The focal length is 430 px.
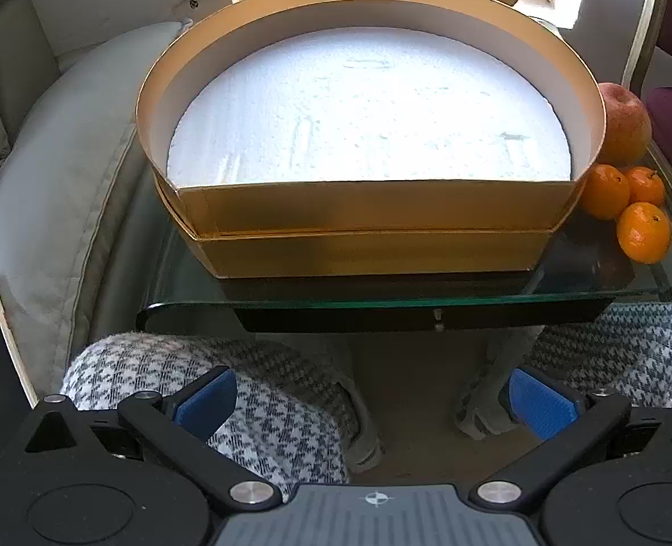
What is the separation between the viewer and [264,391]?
261mm

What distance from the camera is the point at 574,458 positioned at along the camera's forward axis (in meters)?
0.063

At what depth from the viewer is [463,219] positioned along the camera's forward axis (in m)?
0.233

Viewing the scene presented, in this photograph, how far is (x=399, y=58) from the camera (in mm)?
389

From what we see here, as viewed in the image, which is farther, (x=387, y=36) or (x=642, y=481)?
(x=387, y=36)

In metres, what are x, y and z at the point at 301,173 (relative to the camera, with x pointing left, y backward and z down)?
(0.027, -0.311, -0.074)

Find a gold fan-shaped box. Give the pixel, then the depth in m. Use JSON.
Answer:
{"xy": [373, 205], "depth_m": 0.228}

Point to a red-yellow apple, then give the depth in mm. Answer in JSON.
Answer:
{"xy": [626, 124], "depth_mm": 274}

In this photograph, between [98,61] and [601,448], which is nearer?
[601,448]

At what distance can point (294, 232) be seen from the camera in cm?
24.9

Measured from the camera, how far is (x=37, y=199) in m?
0.333

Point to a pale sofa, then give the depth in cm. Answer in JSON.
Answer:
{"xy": [54, 186], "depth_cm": 34.0}

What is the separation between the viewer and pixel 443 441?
0.598m

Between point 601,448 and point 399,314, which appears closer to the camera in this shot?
point 601,448

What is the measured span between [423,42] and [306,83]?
144 millimetres

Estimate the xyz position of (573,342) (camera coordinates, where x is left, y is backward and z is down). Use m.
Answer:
(-0.265, -0.418, 0.080)

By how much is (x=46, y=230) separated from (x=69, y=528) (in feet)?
1.184

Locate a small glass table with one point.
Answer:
[628, 282]

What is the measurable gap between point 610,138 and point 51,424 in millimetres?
385

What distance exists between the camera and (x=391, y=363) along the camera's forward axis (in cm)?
66.5

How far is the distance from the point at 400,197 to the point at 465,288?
0.092 m
